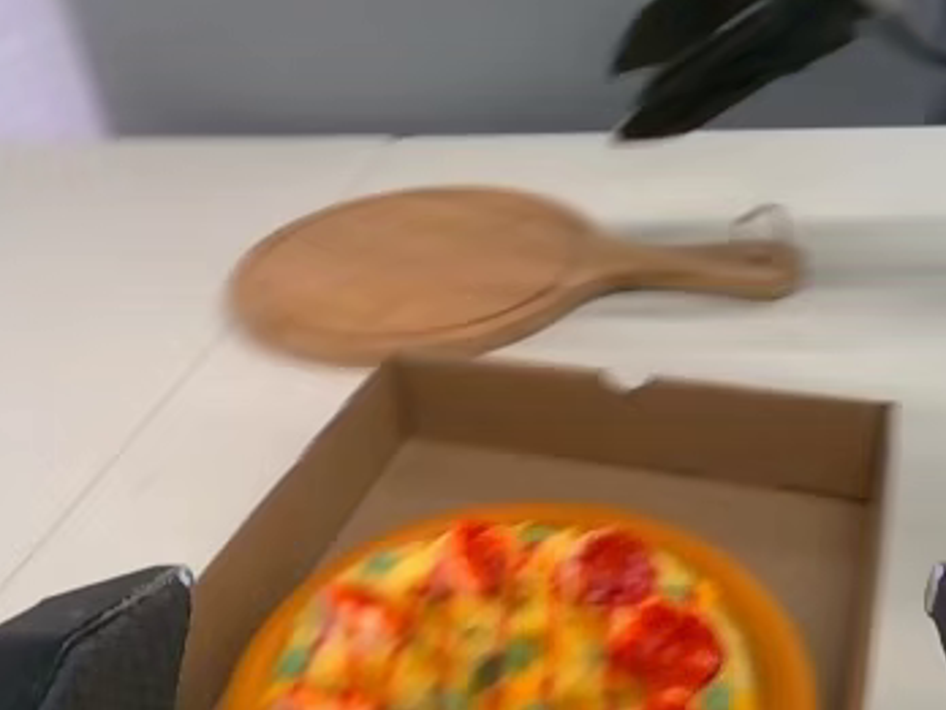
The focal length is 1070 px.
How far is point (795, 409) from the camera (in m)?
0.37
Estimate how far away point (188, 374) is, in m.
0.50
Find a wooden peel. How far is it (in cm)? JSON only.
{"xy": [373, 278], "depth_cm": 54.0}
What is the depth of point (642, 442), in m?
0.40
